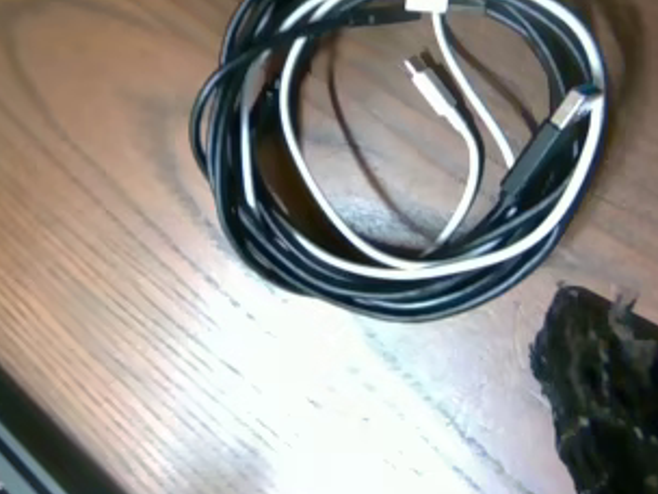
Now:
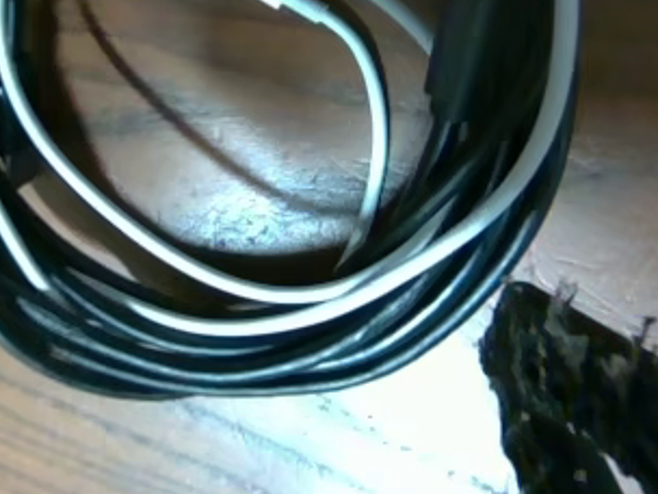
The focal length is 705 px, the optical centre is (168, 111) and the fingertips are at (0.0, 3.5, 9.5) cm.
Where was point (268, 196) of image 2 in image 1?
[389, 209]
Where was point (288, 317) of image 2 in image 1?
[381, 270]
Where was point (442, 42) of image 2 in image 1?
[517, 165]
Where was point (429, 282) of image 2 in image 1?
[461, 281]
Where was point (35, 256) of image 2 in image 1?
[255, 191]
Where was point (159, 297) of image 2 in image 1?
[308, 236]
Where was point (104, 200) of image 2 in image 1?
[311, 178]
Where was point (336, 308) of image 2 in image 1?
[409, 275]
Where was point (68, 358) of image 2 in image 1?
[252, 250]
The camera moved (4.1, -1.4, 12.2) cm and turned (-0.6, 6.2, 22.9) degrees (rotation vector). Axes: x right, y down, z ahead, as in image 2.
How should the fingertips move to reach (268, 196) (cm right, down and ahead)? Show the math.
Same point in image 1: (389, 209)
Lens distortion: small
Corrected for the turn = (389, 209) rotated by (0.6, -6.2, -22.9) degrees = (328, 123)
Disparity in y = 123 − 196 = -73 px
Pixels from centre = 123 − 111 = 12 px
Depth = (focal length × move down − pixels from centre × move ahead) / disparity = (705 × (-1.4) − 12 × 12.2) / (-73) = (-987 − 146.4) / (-73) = -1133.4 / (-73) = 15.5 cm
Right of the camera = (x − centre x) × depth / focal length = (268 − 168) × 15.5 / 705 = 2.2 cm
Down from the camera = (y − centre y) × depth / focal length = (196 − 111) × 15.5 / 705 = 1.9 cm
Offset = (right, down, depth) − fingertips = (2.2, 1.9, 15.5) − (0.0, 3.5, 9.5) = (2.2, -1.6, 6.0) cm
Would closing now pinch that exact spot? no
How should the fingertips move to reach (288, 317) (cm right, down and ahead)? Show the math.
Same point in image 1: (381, 270)
Lens distortion: small
Corrected for the turn = (381, 270) rotated by (0.6, -6.2, -22.9) degrees = (343, 180)
Disparity in y = 180 − 317 = -137 px
Pixels from centre = 180 − 111 = 69 px
Depth = (focal length × move down − pixels from centre × move ahead) / disparity = (705 × (-1.4) − 69 × 12.2) / (-137) = (-987 − 841.8) / (-137) = -1828.8 / (-137) = 13.3 cm
Right of the camera = (x − centre x) × depth / focal length = (288 − 168) × 13.3 / 705 = 2.3 cm
Down from the camera = (y − centre y) × depth / focal length = (317 − 111) × 13.3 / 705 = 3.9 cm
Offset = (right, down, depth) − fingertips = (2.3, 3.9, 13.3) − (0.0, 3.5, 9.5) = (2.3, 0.4, 3.8) cm
Would closing now pinch that exact spot? no
